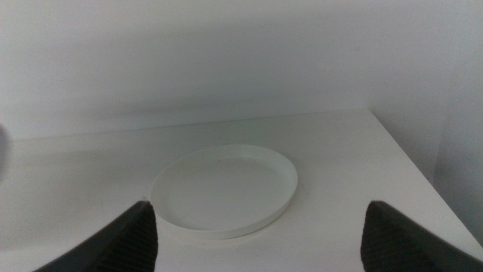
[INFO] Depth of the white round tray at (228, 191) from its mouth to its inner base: 0.016 m
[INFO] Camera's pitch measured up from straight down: 64°
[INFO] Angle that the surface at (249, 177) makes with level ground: 1°
